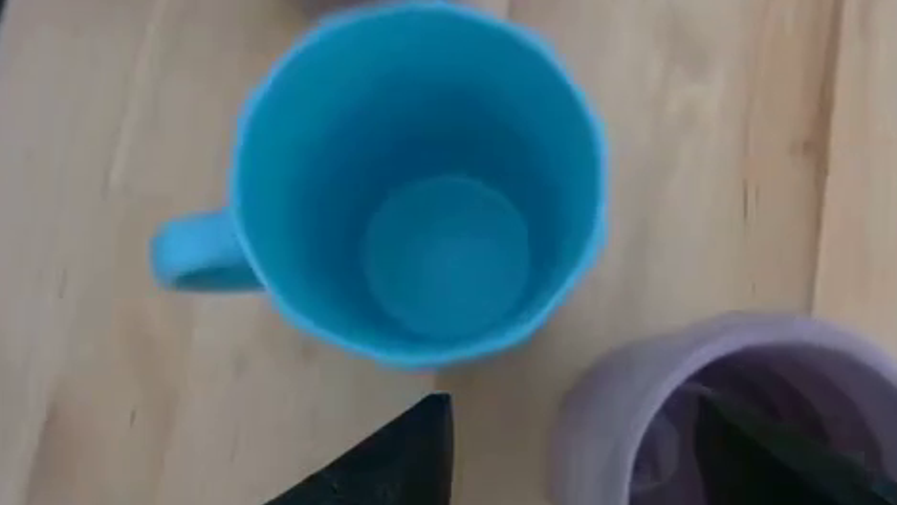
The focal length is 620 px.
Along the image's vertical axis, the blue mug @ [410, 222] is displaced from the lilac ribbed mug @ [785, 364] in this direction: up.
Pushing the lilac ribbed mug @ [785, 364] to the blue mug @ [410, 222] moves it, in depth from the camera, farther
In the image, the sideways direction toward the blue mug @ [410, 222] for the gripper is left.
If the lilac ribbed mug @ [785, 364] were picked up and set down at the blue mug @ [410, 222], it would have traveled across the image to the left.
